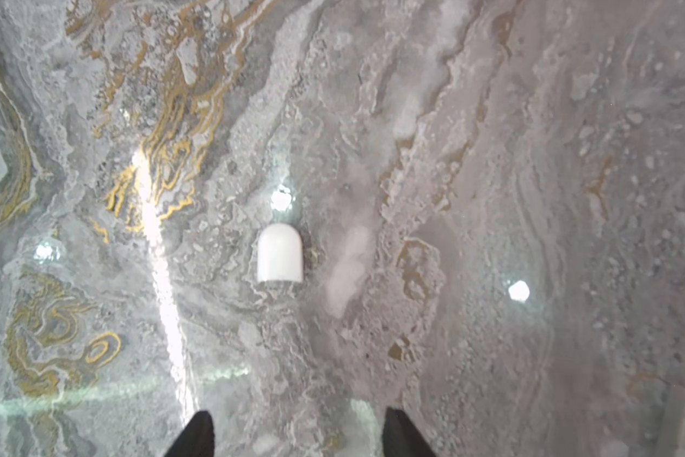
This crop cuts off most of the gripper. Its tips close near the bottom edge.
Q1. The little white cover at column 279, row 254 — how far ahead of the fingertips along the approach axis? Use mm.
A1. 49 millimeters.

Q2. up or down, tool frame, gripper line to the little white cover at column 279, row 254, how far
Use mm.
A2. Up by 22 millimeters.

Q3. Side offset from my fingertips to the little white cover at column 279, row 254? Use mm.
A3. Left by 6 millimeters.

